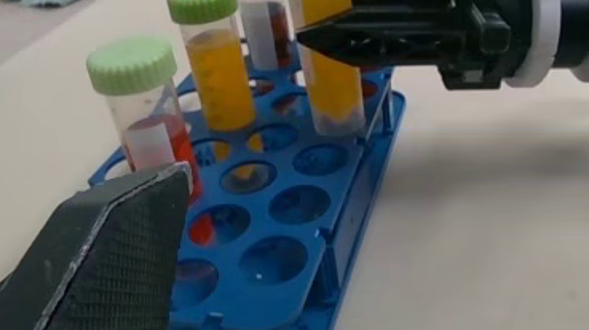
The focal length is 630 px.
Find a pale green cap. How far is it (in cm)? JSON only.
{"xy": [136, 64], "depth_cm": 24.4}
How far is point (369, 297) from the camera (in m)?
0.28
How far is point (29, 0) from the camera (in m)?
0.69
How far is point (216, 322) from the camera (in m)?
0.22
